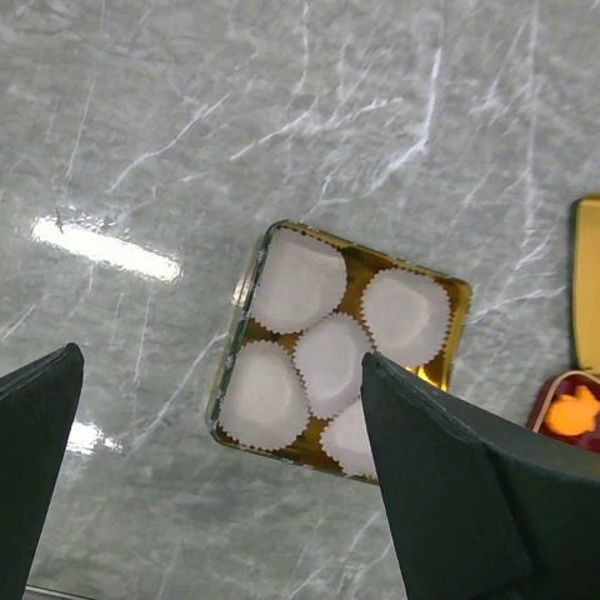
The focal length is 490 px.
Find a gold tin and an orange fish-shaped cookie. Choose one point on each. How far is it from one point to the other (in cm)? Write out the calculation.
Gold tin: pixel (364, 261), depth ≈ 39.8 cm
Orange fish-shaped cookie: pixel (570, 418), depth ≈ 43.2 cm
Gap in the image plane ≈ 23.7 cm
Depth gap = 43.2 - 39.8 = 3.4 cm
Distance = sqrt(gap in the image plane^2 + depth gap^2) = sqrt(23.7^2 + 3.4^2) = 23.9 cm
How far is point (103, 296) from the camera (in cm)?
38.2
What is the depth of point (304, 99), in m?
0.421
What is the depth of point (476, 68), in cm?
45.4
